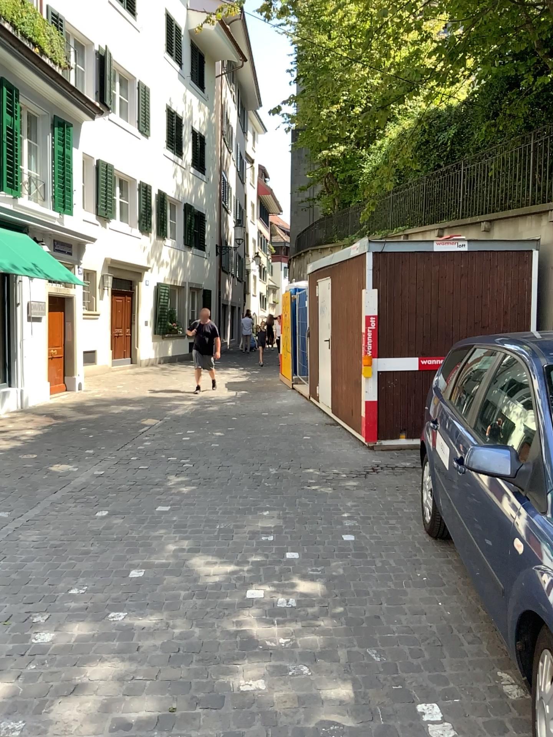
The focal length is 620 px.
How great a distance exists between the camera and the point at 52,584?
3.69 meters

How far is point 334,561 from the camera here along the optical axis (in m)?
3.98

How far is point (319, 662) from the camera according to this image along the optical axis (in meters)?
2.81

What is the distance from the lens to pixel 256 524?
15.3ft

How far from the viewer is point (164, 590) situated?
3.59m

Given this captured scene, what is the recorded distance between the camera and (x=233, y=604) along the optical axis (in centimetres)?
340

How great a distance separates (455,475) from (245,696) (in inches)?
57.0

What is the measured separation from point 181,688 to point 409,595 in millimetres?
1443

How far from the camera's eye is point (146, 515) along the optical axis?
4871 mm

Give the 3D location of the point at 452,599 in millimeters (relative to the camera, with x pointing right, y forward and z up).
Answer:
(971, 3430, -1295)

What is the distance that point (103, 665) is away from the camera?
280 cm

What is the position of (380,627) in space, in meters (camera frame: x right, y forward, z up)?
(0.52, 3.12, -1.32)

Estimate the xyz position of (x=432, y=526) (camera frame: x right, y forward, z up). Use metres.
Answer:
(1.09, 4.35, -1.13)

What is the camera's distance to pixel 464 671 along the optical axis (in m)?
2.71

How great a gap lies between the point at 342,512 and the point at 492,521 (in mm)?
2495
